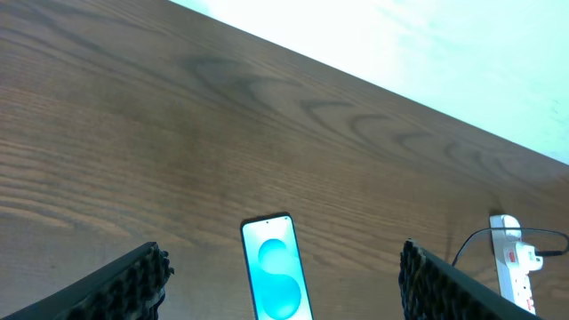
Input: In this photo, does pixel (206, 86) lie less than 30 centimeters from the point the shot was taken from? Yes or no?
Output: No
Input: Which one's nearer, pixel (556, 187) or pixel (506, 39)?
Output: Pixel (506, 39)
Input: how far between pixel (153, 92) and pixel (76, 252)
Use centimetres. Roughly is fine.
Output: 21 centimeters
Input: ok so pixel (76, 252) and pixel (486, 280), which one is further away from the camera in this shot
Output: Pixel (486, 280)
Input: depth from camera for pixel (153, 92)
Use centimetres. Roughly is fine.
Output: 39 centimeters
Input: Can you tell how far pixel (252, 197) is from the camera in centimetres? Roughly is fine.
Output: 41 centimeters
